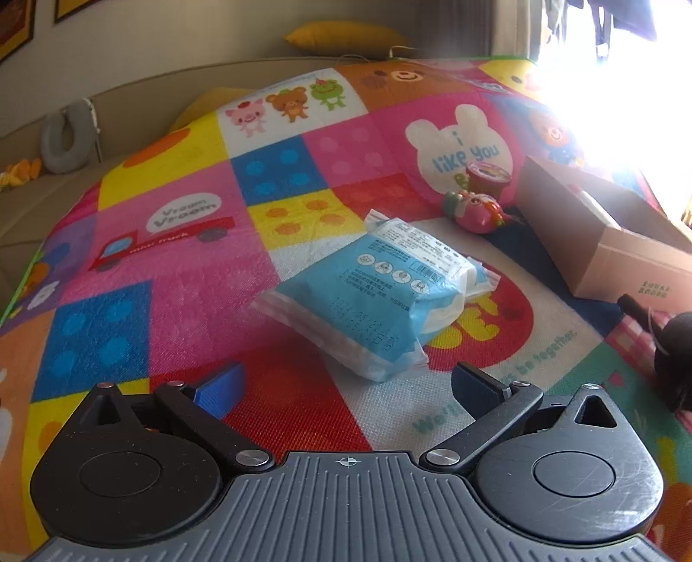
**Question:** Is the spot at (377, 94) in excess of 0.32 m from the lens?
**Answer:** Yes

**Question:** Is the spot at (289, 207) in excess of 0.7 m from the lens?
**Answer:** No

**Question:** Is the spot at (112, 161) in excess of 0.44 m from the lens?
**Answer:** Yes

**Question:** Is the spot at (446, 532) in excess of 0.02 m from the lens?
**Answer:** Yes

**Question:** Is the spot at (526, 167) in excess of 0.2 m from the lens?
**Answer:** Yes

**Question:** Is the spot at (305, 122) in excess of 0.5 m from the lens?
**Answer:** No

